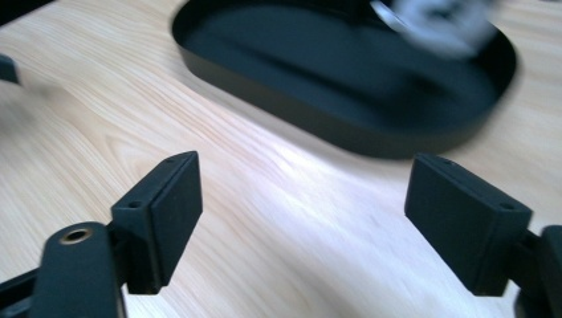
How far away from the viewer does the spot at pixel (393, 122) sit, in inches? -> approx. 8.2 in
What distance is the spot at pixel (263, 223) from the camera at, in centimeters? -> approx. 17.3 cm
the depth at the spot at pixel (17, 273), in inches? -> approx. 6.7 in
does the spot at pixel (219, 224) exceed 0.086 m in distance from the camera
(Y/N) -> Y
